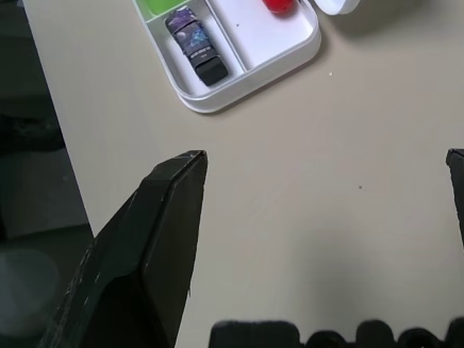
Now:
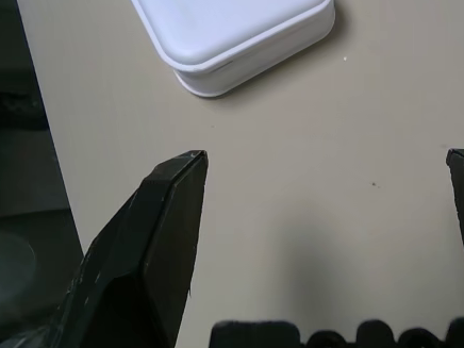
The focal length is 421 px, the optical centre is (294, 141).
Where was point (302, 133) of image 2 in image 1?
[299, 142]
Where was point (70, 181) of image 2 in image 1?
[90, 197]
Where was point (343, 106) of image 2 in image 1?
[335, 116]
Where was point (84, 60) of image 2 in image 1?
[97, 85]
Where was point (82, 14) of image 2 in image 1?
[93, 43]
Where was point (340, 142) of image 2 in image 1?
[333, 149]
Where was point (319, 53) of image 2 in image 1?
[311, 68]
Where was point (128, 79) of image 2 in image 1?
[138, 101]
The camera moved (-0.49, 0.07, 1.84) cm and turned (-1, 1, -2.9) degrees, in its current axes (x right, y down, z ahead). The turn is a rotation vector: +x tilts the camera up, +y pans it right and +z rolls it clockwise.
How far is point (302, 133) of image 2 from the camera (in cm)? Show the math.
In image 1: (299, 142)
Lens distortion: small
With the camera's turn undone = (299, 142) rotated by (1, -1, 2.9) degrees = (292, 135)
Parallax in x = 292 − 302 = -10 px
Pixels from centre = 292 − 294 = -2 px
Depth = (focal length × move right − pixels from centre × move ahead) / parallax = (421 × (-0.49) − (-2) × 1.84) / (-10) = (-206.29 − (-3.68)) / (-10) = -202.61 / (-10) = 20.3 cm
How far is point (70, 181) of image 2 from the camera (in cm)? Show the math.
In image 1: (90, 197)
Lens distortion: small
With the camera's turn undone = (90, 197) rotated by (1, -1, 2.9) degrees = (79, 179)
Parallax in x = 79 − 70 = 9 px, too small to triangulate
Depth by eye ≈ 20.6 cm
